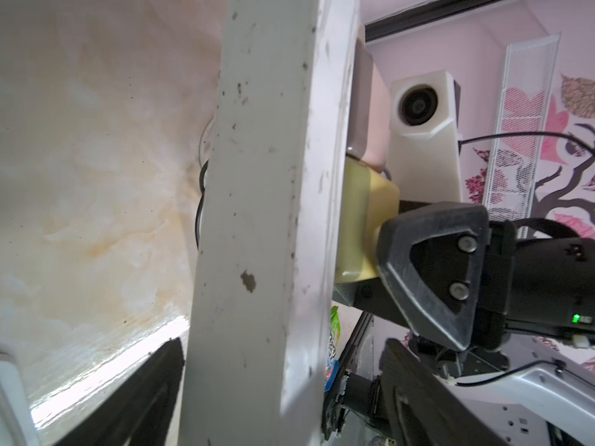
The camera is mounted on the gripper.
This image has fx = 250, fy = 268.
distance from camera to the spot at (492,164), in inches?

25.0 inches

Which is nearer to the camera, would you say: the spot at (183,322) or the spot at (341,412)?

the spot at (183,322)

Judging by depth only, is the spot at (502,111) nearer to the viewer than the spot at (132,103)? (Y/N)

N

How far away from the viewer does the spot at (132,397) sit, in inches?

2.5 inches

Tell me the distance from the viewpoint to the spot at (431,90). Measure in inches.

6.0 inches

